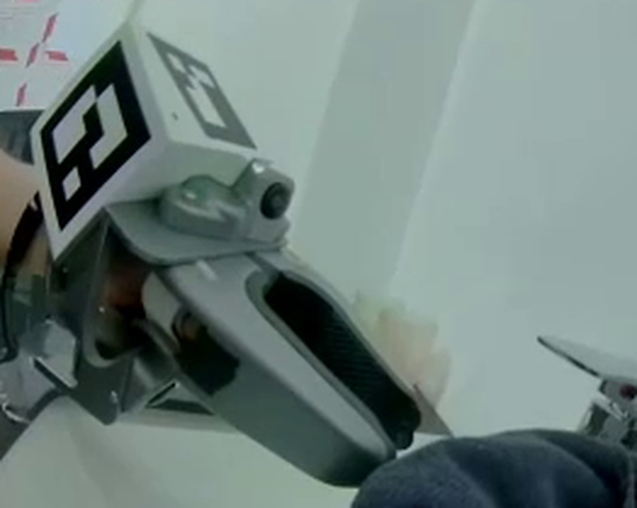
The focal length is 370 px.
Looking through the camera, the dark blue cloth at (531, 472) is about 8.2 cm away.
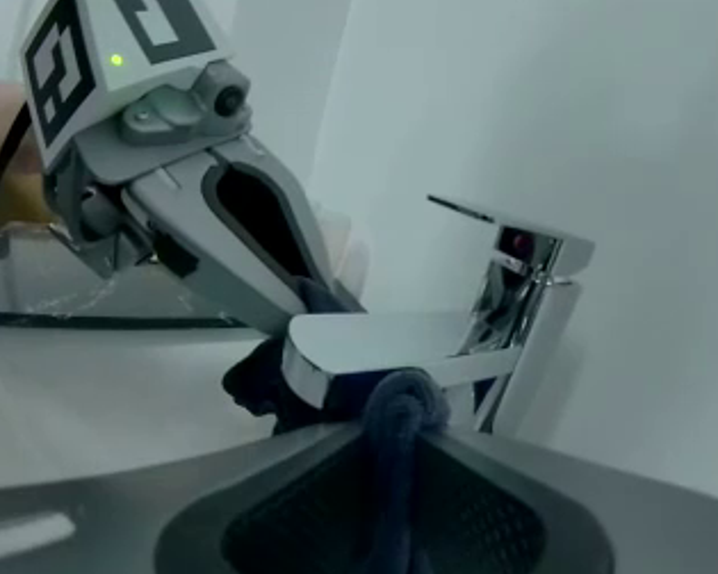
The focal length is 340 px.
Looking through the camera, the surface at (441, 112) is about 32.3 cm away.
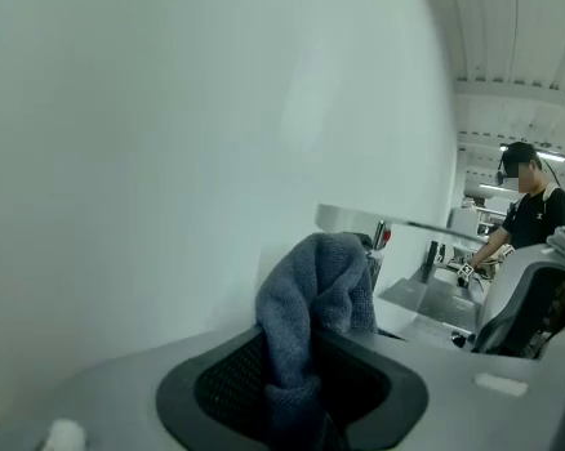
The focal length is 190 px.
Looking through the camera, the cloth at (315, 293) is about 9.7 cm away.
